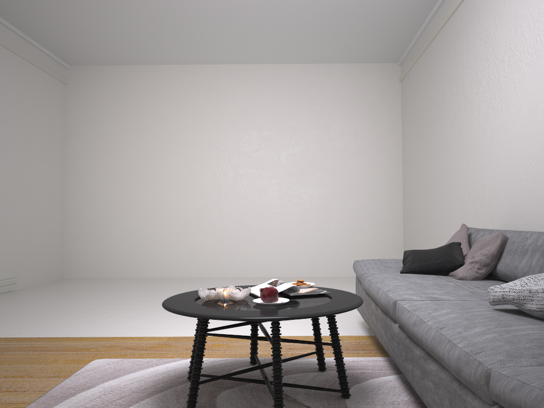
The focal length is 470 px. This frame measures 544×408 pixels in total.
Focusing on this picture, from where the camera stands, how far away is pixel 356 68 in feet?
23.4

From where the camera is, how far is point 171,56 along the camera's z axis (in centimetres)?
676

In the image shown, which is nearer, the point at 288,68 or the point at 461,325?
the point at 461,325

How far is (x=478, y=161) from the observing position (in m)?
4.17

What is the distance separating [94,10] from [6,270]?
10.6 ft

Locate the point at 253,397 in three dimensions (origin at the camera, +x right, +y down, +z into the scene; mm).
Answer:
(-168, 873, 2129)

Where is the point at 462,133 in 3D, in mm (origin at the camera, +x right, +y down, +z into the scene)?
(1660, -689, 4540)

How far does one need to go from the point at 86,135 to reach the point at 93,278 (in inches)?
84.5

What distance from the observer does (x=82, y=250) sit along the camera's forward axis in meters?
7.04

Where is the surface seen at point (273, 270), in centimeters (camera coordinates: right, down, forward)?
(-25, 99, 701)

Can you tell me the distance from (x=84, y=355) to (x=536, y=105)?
10.9ft

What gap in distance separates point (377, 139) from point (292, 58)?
5.69 ft

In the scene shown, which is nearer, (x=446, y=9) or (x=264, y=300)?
(x=264, y=300)

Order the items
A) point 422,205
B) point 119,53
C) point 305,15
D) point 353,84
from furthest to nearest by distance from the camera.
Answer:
1. point 353,84
2. point 119,53
3. point 422,205
4. point 305,15

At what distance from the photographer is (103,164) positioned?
279 inches

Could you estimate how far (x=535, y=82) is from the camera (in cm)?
318

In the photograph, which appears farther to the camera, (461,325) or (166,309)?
(166,309)

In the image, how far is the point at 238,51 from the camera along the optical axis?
6.59m

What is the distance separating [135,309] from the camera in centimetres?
445

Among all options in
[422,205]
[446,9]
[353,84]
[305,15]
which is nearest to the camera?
[446,9]

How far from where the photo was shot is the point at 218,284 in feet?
20.4

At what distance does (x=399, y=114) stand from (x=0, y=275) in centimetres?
571

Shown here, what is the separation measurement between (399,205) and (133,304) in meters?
4.07
